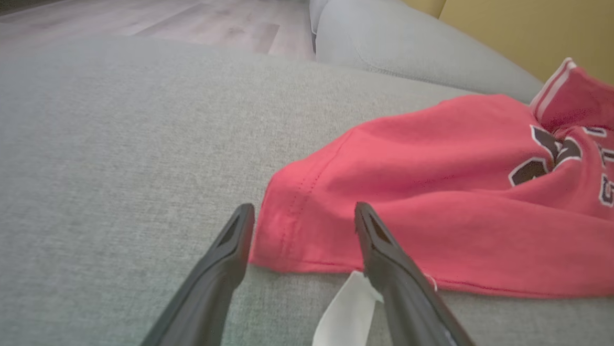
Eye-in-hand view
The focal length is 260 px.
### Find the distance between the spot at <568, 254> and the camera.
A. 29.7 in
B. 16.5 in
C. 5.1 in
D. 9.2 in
C

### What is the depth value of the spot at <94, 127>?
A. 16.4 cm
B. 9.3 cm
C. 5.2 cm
A

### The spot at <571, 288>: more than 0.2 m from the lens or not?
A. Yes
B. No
B

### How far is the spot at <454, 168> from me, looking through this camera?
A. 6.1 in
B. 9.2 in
A

